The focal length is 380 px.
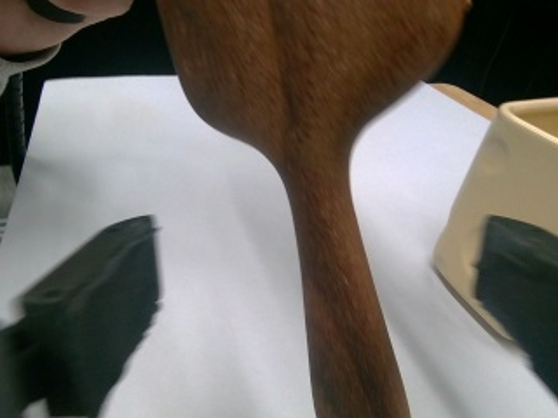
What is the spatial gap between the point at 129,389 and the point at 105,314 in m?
0.125

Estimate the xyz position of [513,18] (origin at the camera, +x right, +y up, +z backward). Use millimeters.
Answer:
(788, 642, -1252)

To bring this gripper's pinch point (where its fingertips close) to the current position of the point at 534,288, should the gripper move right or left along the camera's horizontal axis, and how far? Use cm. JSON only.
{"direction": "right", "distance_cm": 3.9}

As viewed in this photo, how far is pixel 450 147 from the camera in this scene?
0.395 m

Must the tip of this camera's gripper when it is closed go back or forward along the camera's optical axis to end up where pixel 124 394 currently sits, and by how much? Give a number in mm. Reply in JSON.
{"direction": "forward", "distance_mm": 54}

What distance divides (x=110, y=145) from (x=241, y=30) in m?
0.279

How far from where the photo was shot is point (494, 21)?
1.275 metres

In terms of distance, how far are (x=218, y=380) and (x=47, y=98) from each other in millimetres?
353

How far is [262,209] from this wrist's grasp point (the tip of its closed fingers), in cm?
17.0

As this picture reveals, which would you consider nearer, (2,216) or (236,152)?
(236,152)

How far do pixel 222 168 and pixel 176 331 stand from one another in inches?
6.27

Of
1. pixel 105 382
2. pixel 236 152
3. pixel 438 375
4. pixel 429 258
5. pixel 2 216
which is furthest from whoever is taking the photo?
pixel 2 216

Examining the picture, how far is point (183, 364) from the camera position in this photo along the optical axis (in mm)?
180

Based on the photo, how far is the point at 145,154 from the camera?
12.83 inches

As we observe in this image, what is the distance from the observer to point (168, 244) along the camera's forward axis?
24.4 cm

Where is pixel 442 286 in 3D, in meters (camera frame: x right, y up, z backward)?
(0.102, -0.048, -0.233)

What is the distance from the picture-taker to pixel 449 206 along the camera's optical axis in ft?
1.002

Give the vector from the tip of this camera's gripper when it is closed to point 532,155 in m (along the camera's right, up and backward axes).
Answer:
(0.102, 0.032, -0.053)

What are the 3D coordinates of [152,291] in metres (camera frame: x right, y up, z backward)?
(-0.029, -0.019, -0.086)

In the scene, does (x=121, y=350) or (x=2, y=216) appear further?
(x=2, y=216)

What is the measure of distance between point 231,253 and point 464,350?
14.4 centimetres

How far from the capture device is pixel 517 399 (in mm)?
178

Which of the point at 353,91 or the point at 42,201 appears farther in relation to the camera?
the point at 42,201

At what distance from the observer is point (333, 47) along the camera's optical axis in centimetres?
8.6

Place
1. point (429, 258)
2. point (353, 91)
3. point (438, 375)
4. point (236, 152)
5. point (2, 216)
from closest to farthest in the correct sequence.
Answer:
point (353, 91), point (438, 375), point (429, 258), point (236, 152), point (2, 216)

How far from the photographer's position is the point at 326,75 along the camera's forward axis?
8.8cm

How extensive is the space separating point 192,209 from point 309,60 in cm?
20.2
